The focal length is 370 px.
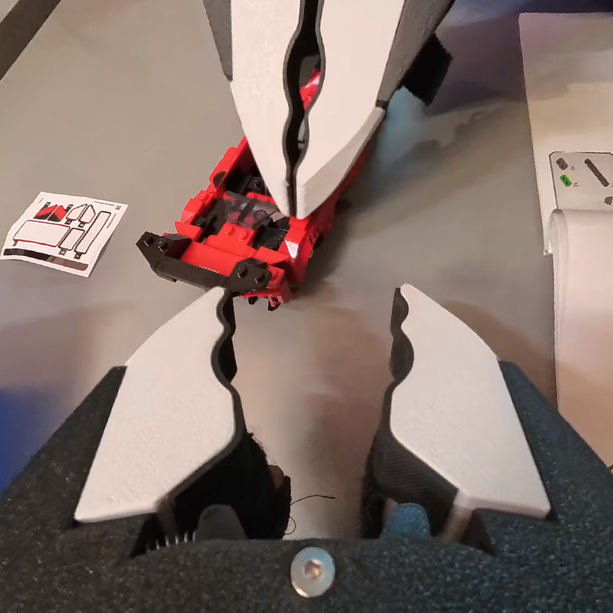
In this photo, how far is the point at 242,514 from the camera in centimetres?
14.9

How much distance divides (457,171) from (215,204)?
0.137 m

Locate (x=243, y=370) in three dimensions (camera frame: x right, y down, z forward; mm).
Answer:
(-30, 31, 180)

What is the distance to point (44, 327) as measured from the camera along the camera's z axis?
20.5 cm

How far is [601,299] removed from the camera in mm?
153

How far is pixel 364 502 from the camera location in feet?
0.487

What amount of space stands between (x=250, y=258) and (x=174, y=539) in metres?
0.112

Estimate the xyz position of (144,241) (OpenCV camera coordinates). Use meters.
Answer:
(-0.071, -0.028, 0.164)

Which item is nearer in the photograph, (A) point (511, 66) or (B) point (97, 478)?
(B) point (97, 478)

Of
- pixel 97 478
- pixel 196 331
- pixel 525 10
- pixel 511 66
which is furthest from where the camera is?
pixel 525 10

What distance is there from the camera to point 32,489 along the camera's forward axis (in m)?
0.065

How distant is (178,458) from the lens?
0.069m

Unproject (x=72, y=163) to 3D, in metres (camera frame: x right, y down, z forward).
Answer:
(-0.159, -0.097, 0.257)

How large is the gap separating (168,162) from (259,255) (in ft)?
0.412

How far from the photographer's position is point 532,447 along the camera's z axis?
69 millimetres

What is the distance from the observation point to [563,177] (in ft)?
0.652

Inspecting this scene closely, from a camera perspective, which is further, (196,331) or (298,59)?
(298,59)

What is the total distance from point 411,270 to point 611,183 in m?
0.116

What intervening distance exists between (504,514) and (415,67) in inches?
6.27

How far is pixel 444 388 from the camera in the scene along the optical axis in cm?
8.2

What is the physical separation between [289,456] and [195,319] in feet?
0.275

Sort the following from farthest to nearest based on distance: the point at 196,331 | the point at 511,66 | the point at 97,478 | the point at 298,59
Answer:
the point at 511,66 > the point at 298,59 > the point at 196,331 > the point at 97,478
